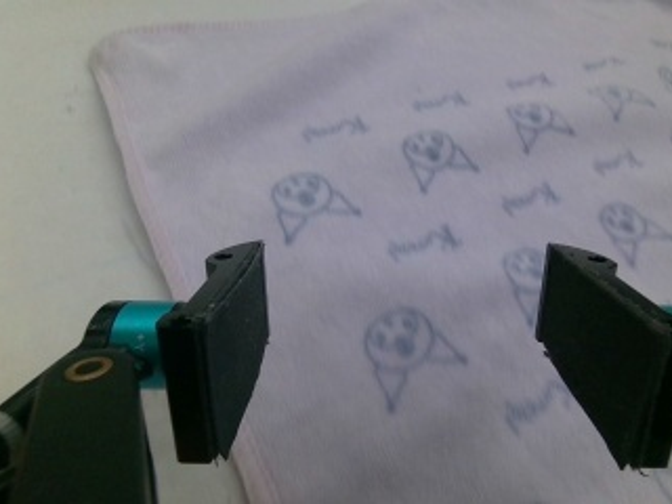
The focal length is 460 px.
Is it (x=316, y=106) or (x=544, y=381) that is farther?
(x=316, y=106)

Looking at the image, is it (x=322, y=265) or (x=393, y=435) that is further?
(x=322, y=265)

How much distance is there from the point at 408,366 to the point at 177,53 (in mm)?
162

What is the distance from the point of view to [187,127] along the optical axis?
174 mm

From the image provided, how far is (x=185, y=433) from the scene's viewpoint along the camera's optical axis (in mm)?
71

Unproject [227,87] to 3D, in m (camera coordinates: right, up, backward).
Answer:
(-0.044, 0.068, -0.190)

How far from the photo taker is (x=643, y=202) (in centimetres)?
18.4

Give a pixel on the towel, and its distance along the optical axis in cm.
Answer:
[502,127], 19.9 cm

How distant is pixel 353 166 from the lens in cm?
17.4

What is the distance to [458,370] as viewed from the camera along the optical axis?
0.433 ft

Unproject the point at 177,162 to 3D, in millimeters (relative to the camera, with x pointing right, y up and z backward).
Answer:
(-56, 31, -163)

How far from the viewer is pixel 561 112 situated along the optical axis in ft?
0.69

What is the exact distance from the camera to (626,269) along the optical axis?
0.16 metres

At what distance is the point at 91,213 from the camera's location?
0.484ft

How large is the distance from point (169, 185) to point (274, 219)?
38mm

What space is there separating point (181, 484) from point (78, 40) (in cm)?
18.2

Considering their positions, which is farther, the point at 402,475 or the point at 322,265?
the point at 322,265

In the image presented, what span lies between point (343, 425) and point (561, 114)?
178mm
